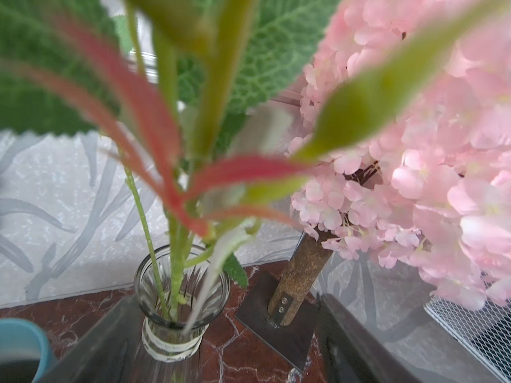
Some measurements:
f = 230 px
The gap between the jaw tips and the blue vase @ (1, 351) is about 20 centimeters.
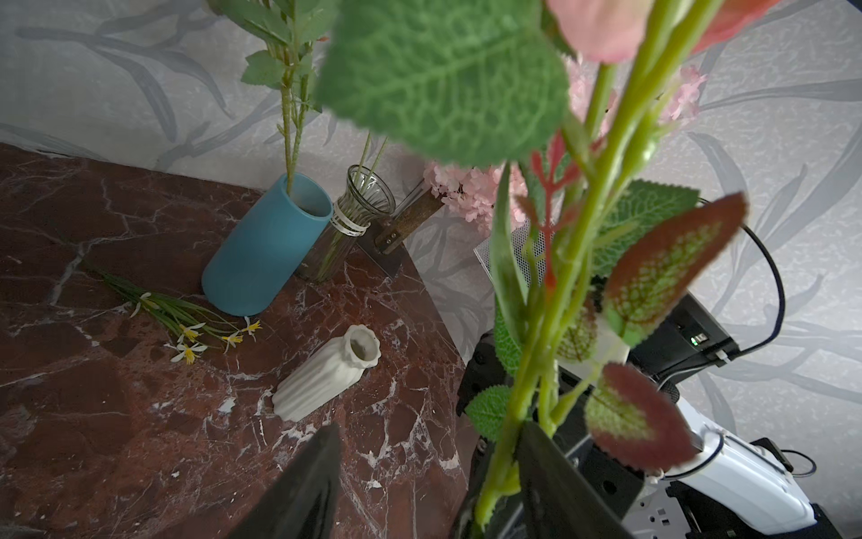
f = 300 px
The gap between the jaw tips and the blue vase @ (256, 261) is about 37 centimeters.
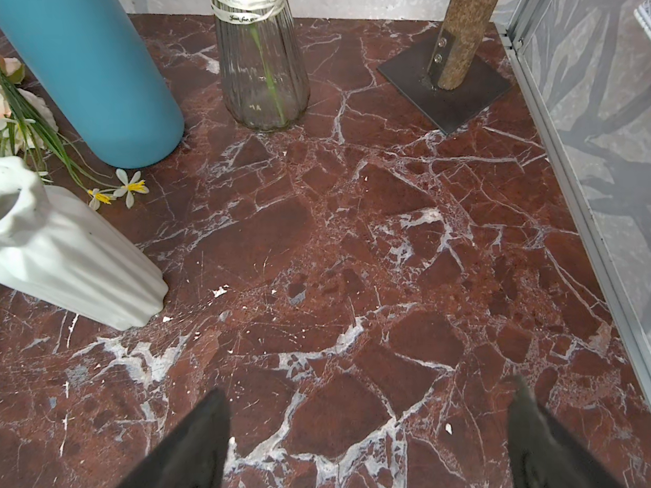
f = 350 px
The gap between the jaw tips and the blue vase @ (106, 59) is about 34 centimeters.
